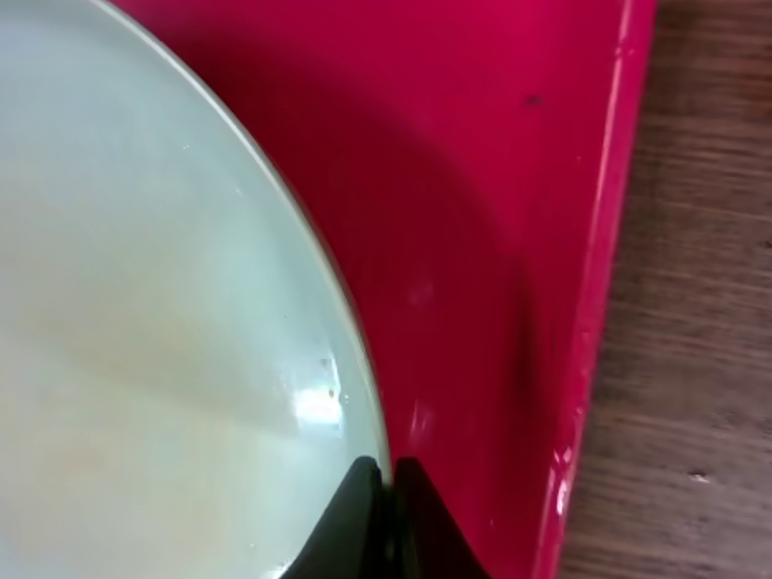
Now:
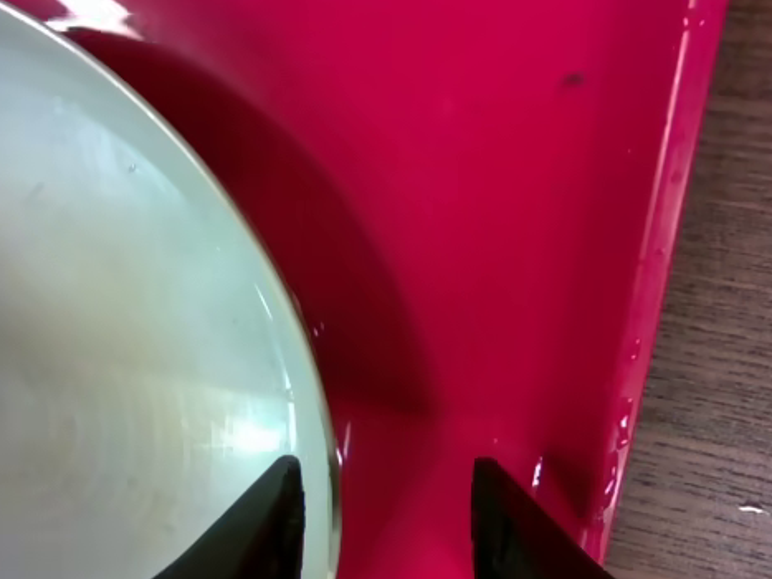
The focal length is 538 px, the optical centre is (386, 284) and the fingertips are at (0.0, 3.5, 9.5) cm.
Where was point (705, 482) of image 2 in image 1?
[657, 453]
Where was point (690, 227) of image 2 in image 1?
[636, 224]
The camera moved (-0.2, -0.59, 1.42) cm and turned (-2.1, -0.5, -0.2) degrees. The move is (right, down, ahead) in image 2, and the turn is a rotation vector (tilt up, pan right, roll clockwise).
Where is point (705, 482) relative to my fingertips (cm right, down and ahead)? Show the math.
Match in image 1: (657, 453)
Lens distortion: small
With the camera's turn undone = (657, 453) rotated by (2.1, 0.5, 0.2) degrees = (659, 433)
Disparity in y = 433 − 482 = -49 px
Pixels from centre = 433 − 284 = 149 px
Depth = (focal length × move down − pixels from centre × move ahead) ÷ disparity = (538 × (-0.59) − 149 × 1.42) ÷ (-49) = (-317.42 − 211.58) ÷ (-49) = -529 ÷ (-49) = 10.8 cm
Right of the camera = (x − centre x) × depth ÷ focal length = (705 − 386) × 10.8 ÷ 538 = 6.4 cm
Down from the camera = (y − centre y) × depth ÷ focal length = (482 − 284) × 10.8 ÷ 538 = 4.0 cm
Offset = (right, down, depth) − fingertips = (6.4, 4.0, 10.8) − (0.0, 3.5, 9.5) = (6.4, 0.5, 1.3) cm
Between the fingers? no
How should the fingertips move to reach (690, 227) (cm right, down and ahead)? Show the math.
Match in image 1: (636, 224)
Lens distortion: small
With the camera's turn undone = (636, 224) rotated by (2.1, 0.5, 0.2) degrees = (643, 205)
Disparity in x = 643 − 690 = -47 px
Pixels from centre = 643 − 386 = 257 px
Depth = (focal length × move right − pixels from centre × move ahead) ÷ disparity = (538 × (-0.2) − 257 × 1.42) ÷ (-47) = (-107.6 − 364.94) ÷ (-47) = -472.54 ÷ (-47) = 10.1 cm
Right of the camera = (x − centre x) × depth ÷ focal length = (690 − 386) × 10.1 ÷ 538 = 5.7 cm
Down from the camera = (y − centre y) × depth ÷ focal length = (227 − 284) × 10.1 ÷ 538 = -1.1 cm
Offset = (right, down, depth) − fingertips = (5.7, -1.1, 10.1) − (0.0, 3.5, 9.5) = (5.7, -4.6, 0.6) cm
Between the fingers? no
